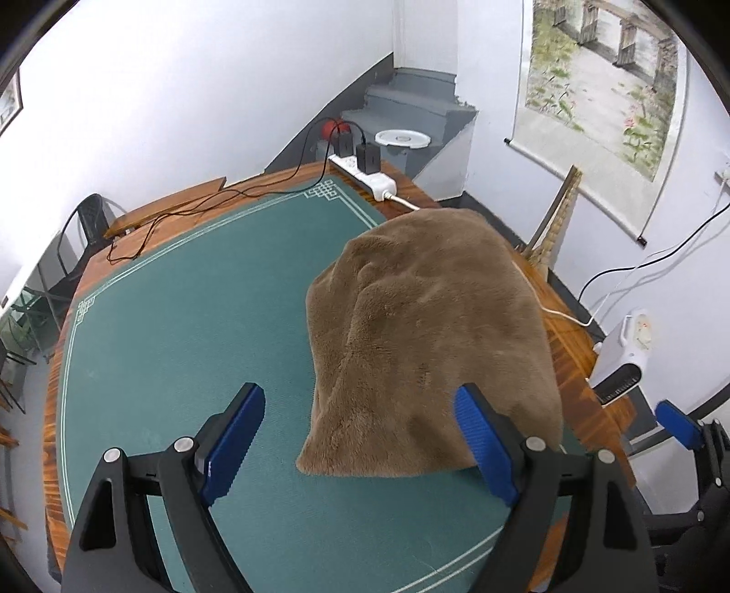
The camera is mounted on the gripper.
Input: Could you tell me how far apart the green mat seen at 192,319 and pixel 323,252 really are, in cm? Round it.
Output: 24 centimetres
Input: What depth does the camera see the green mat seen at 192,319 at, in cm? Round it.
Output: 38 centimetres
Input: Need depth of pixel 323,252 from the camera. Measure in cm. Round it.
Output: 46 centimetres
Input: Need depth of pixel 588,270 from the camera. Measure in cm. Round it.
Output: 91 centimetres
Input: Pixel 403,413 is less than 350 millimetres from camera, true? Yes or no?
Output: yes
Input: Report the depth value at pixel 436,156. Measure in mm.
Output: 1302 millimetres
